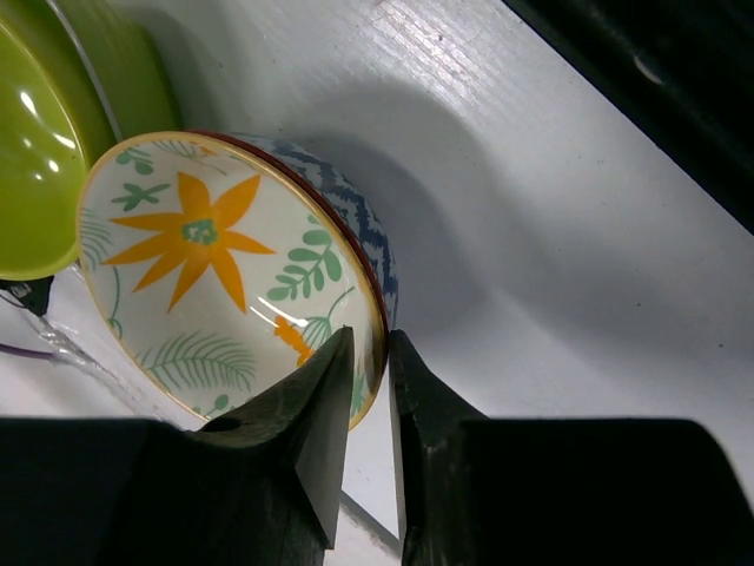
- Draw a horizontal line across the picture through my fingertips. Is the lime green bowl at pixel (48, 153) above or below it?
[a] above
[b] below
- [a] above
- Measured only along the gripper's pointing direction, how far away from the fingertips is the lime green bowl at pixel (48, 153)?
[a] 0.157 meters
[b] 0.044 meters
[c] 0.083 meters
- [c] 0.083 meters
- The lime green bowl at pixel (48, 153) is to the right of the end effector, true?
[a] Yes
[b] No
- [b] No
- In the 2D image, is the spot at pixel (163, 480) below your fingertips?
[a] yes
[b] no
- [a] yes
